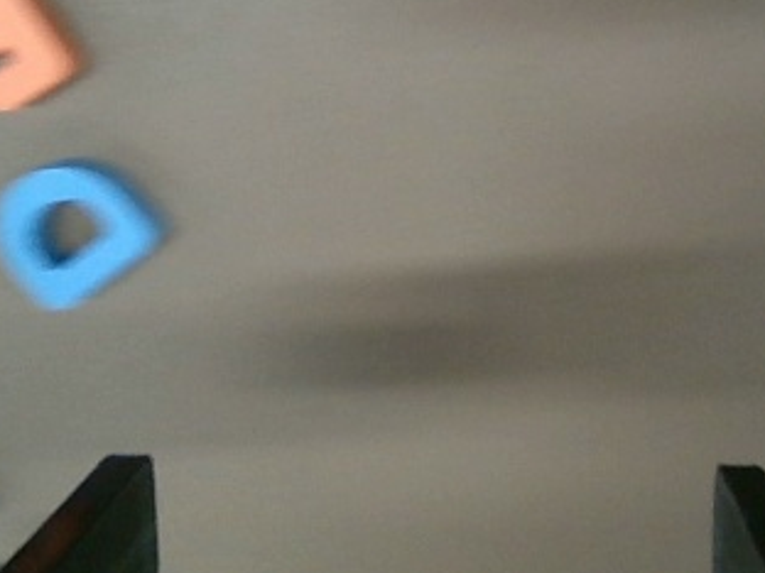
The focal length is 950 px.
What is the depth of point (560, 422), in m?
0.228
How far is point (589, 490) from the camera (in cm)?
23.3
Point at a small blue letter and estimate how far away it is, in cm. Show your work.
Pixel: (55, 275)
Opposite edges: (32, 172), (110, 282)
Span in pixels = sqrt((110 - 32)^2 + (282 - 172)^2) = 135 px
Real span ≈ 2.9 cm
Depth = focal length * real span / span in pixels = 950 * 2.9 / 135 = 20.4 cm
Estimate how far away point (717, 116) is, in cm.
20.9
